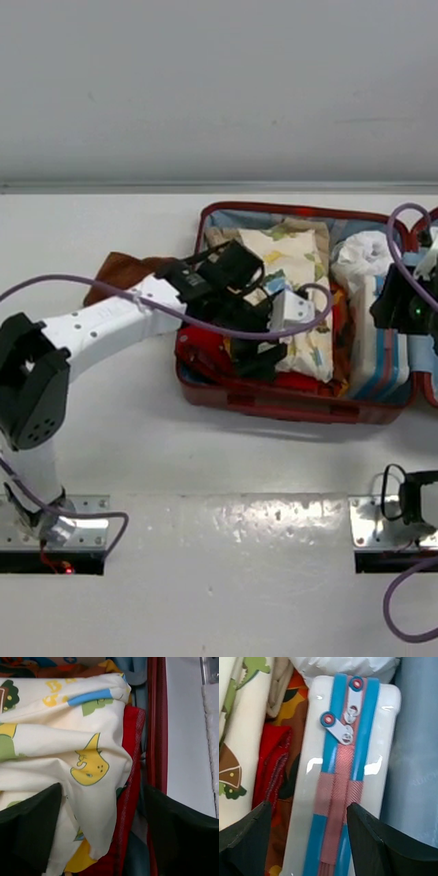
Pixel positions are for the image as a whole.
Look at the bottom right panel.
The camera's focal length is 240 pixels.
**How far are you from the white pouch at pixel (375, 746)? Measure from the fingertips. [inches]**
3.1in

